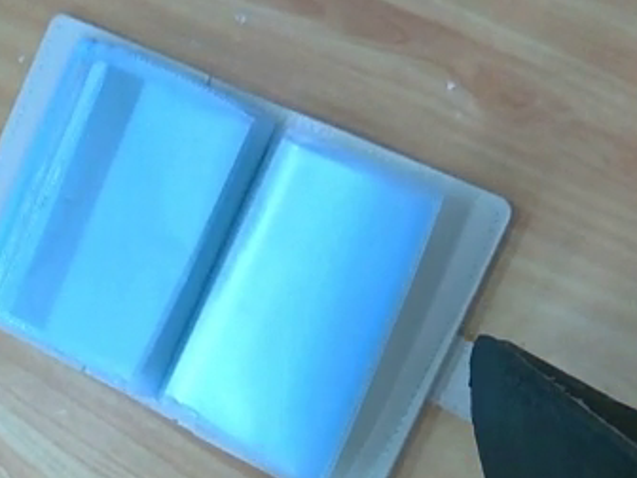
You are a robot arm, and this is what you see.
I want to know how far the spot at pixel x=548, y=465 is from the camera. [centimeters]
11.4
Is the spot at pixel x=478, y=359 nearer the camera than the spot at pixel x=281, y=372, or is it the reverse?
spot at pixel x=478, y=359
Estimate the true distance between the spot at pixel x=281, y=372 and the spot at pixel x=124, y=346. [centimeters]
5.1
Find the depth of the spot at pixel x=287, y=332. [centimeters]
24.1
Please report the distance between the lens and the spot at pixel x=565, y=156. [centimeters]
24.9
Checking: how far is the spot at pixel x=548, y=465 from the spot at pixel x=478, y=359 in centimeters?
3.4
